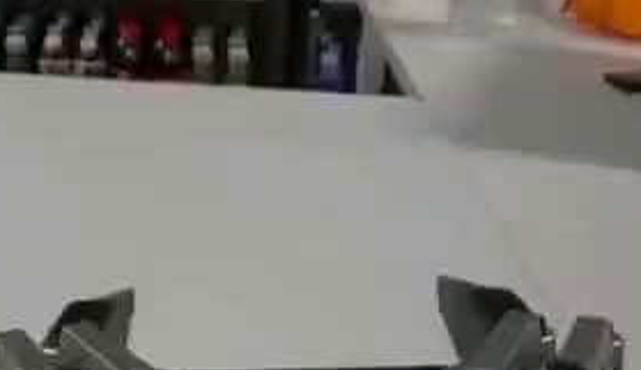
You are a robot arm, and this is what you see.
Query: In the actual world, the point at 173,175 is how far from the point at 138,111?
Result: 4.9 in
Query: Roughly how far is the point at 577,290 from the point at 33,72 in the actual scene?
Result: 48.1 in
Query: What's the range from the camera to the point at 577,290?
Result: 19.6 in
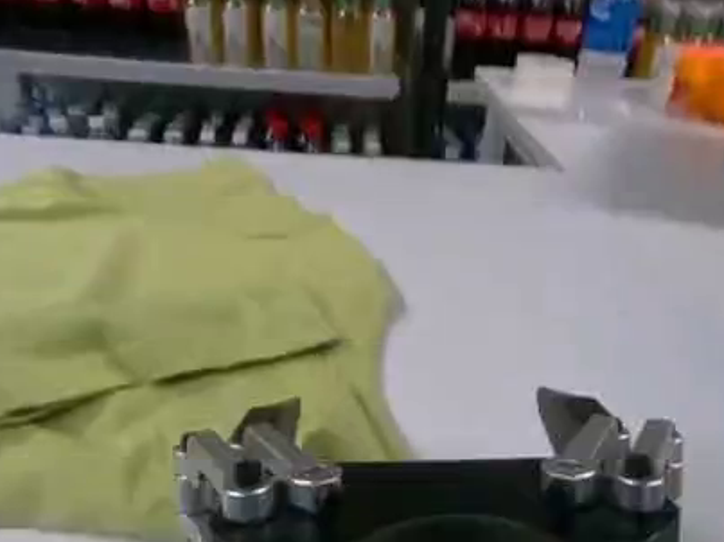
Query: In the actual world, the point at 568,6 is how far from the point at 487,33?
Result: 7.0 in
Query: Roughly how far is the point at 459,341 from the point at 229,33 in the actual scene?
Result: 42.6 in
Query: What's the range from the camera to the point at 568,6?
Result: 48.0 in
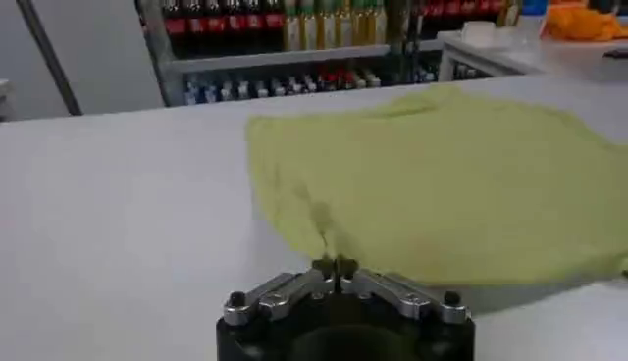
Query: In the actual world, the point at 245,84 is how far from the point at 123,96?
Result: 35.3 in
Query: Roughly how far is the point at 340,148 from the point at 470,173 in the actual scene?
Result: 6.8 in
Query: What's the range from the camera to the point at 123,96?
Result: 71.6 in
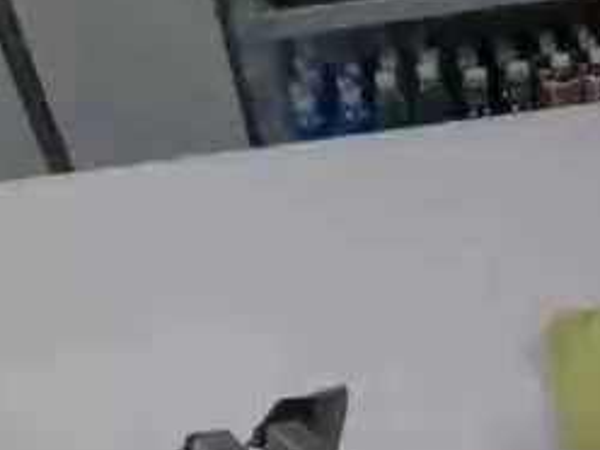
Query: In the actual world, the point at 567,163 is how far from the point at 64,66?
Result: 67.6 in
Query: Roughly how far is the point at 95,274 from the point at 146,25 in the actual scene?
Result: 60.3 in
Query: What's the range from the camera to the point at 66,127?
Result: 83.7 in
